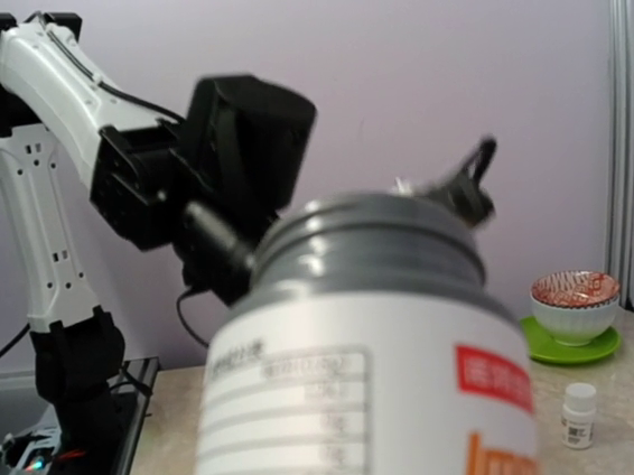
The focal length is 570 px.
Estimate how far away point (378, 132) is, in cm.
77.7
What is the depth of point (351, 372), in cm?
6.5
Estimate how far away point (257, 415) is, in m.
0.067
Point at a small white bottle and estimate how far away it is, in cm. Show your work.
Position in the image: (580, 394)
Endpoints: (562, 416), (595, 416)
Apparent size = 595 − 562 = 33 px
Actual size ≈ 3.1 cm
Distance = focal length × actual size ÷ apparent size = 570 × 3.1 ÷ 33 = 53.5 cm
